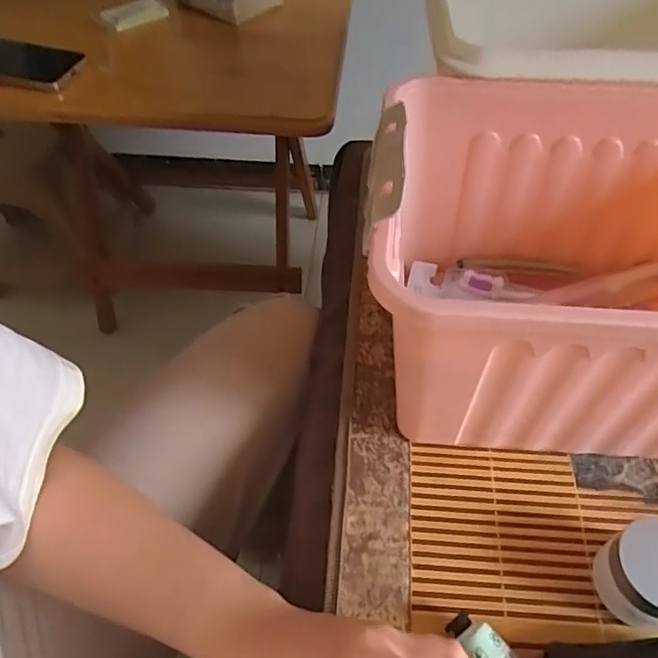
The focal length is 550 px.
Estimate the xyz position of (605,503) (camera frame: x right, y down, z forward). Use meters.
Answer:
(0.187, 0.118, 0.358)

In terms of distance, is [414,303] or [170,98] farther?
[170,98]

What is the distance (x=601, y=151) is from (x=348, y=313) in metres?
0.229

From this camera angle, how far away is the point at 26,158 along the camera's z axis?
0.933 m

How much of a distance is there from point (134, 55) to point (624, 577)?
2.305 ft

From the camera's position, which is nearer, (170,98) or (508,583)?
(508,583)

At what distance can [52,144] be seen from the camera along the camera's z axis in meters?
0.946

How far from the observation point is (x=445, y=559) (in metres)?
0.342

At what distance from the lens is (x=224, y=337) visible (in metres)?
0.480

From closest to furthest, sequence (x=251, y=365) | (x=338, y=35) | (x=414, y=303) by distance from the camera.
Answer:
(x=414, y=303) < (x=251, y=365) < (x=338, y=35)

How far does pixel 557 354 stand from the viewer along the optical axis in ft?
0.935

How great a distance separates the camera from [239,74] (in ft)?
1.966

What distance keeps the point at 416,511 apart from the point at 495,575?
0.063m

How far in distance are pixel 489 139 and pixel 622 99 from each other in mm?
87

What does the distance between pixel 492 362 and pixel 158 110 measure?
466 millimetres

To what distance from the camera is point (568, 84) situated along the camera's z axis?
1.162 ft

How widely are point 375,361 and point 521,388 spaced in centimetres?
13.9

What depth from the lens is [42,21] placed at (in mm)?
726

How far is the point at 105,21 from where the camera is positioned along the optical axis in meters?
0.677

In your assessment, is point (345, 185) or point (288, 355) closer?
point (288, 355)

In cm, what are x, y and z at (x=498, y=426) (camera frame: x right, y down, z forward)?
(11.6, 6.7, 37.1)

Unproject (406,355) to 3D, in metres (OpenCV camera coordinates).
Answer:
(0.044, 0.016, 0.311)

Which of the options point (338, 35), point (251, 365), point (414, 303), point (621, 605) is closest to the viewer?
point (414, 303)
